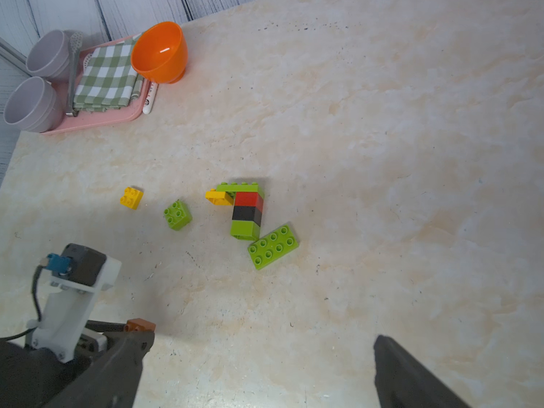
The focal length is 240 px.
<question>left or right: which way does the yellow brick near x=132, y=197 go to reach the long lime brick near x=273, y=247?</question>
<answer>Right.</answer>
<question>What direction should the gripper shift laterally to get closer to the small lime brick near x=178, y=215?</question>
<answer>Left.</answer>
